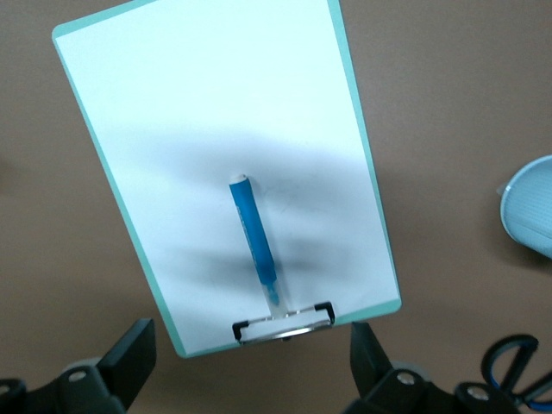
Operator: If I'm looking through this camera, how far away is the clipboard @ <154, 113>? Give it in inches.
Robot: 10.8 inches
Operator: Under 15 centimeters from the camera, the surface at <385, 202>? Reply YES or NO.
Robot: NO
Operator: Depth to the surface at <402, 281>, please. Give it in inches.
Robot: 12.0 inches
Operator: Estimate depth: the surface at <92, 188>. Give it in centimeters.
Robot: 29.2 centimeters
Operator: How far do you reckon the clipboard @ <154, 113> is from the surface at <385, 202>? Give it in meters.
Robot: 0.207 meters
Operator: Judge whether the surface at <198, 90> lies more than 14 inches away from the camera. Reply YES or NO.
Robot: NO
